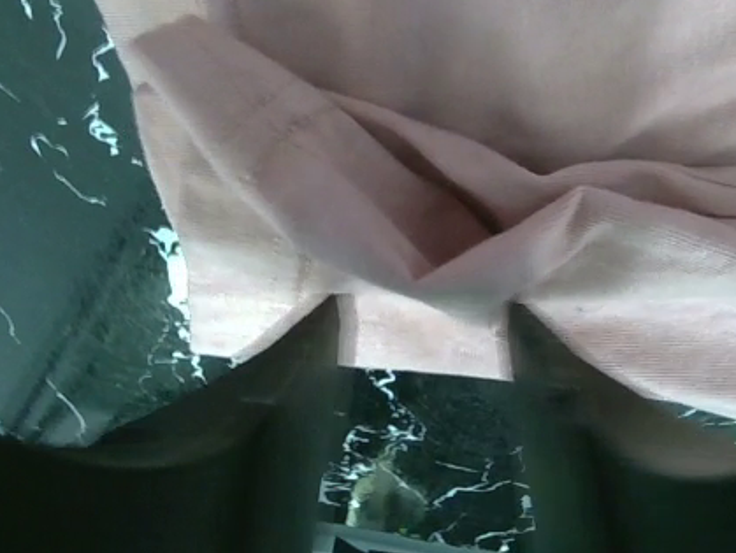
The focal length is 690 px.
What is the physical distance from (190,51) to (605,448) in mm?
81

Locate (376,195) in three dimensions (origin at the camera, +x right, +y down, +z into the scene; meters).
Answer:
(0.002, -0.014, 0.114)

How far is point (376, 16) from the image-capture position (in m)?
0.11

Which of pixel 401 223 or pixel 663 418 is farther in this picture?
pixel 401 223

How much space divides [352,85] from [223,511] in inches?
3.24

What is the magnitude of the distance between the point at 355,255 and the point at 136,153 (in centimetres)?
8.1

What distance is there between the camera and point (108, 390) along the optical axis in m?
0.26

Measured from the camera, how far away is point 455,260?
11.3cm

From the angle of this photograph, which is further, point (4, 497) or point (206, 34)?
point (206, 34)

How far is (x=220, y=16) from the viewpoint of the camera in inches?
4.55

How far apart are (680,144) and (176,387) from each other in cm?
19.0

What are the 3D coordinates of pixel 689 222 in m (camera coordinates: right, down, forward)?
(0.056, -0.009, 0.113)

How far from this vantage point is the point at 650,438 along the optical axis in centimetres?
7.7

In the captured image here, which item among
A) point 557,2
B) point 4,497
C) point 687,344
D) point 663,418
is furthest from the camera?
point 687,344

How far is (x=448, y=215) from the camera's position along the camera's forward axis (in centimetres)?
12.3

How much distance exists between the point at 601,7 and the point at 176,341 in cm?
17.0

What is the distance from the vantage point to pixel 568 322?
146 mm

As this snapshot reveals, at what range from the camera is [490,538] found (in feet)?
1.00

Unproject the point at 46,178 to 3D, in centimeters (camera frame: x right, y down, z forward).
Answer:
(-8.0, -2.5, 17.8)

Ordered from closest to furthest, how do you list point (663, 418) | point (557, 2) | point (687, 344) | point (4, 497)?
point (4, 497) < point (663, 418) < point (557, 2) < point (687, 344)

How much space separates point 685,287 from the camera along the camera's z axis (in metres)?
0.12

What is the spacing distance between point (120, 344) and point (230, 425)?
0.17 meters

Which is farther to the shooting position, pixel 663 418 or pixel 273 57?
pixel 273 57
